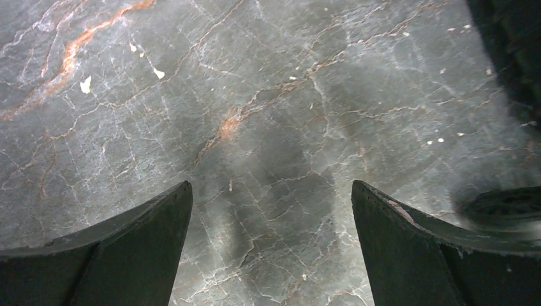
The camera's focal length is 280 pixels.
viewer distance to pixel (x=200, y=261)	16.9 cm
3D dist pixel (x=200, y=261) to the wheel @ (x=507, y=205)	17.8 cm
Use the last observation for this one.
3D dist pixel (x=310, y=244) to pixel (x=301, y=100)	9.0 cm
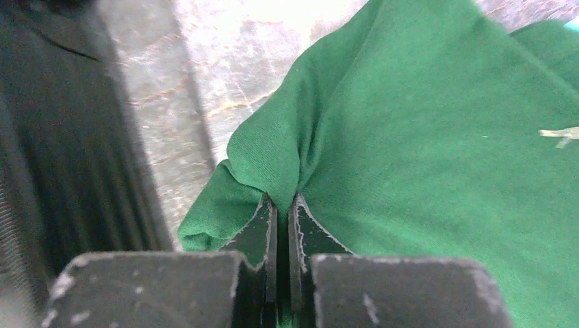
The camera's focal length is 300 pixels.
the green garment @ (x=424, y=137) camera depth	17.1 cm
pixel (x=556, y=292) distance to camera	16.7 cm
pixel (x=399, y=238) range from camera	16.3 cm
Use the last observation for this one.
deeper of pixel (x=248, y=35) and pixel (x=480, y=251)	Pixel (x=248, y=35)
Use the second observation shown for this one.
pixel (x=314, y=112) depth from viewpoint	15.8 cm
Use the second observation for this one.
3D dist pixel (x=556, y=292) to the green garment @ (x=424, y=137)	11.5 cm
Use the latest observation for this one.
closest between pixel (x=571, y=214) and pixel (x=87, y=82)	Pixel (x=571, y=214)
